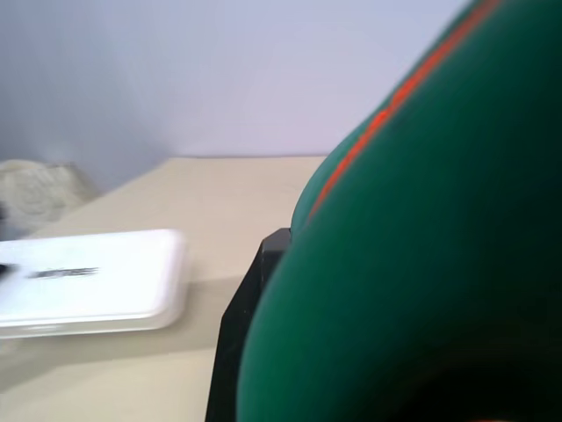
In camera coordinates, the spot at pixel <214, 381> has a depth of 7.0 cm.
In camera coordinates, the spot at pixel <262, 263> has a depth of 8.0 cm.
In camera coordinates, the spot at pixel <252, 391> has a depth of 6.3 cm.
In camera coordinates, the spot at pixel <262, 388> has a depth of 6.2 cm.
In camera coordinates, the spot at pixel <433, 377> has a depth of 6.0 cm.
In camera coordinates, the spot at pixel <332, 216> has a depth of 6.1 cm.
